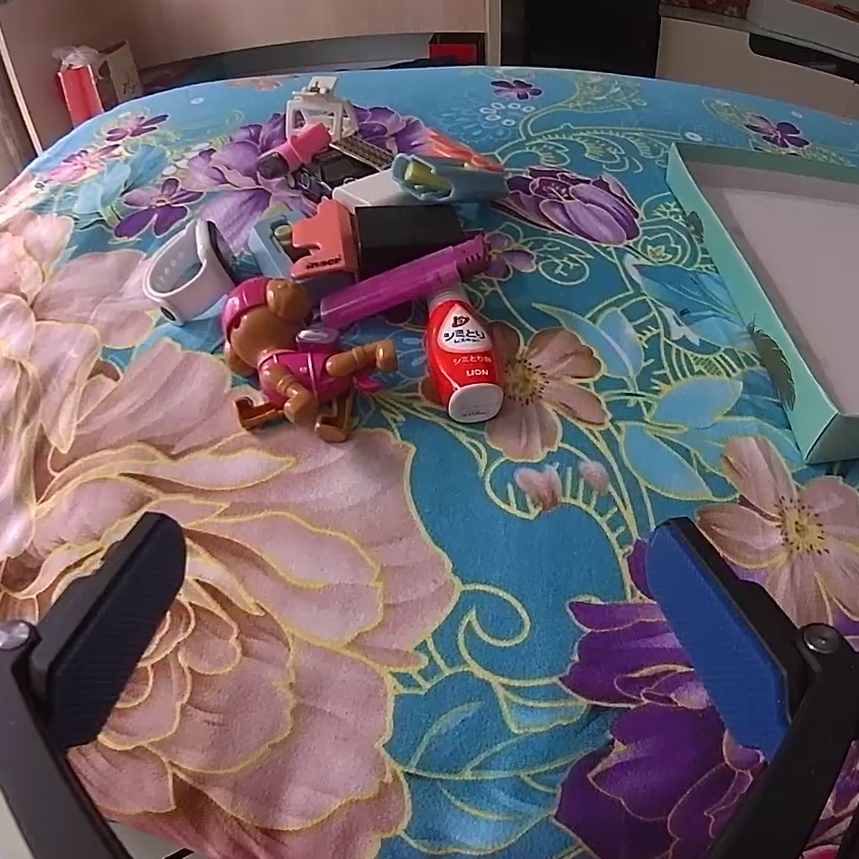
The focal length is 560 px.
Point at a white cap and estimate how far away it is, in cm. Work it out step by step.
Position in the image: (473, 403)
Edges: (447, 402), (503, 402)
Apparent size = 503 - 447 = 56 px
Physical size ≈ 2.2 cm
Distance from the camera = focal length · physical size / apparent size = 560 · 2.2 / 56 = 22.0 cm
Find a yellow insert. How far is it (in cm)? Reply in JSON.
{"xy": [443, 175], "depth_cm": 27.3}
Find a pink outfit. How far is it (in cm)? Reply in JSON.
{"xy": [303, 366], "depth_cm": 20.9}
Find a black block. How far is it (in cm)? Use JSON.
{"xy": [406, 238], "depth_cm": 25.8}
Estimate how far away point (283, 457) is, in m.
0.21
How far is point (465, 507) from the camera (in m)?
0.19
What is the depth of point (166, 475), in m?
0.20
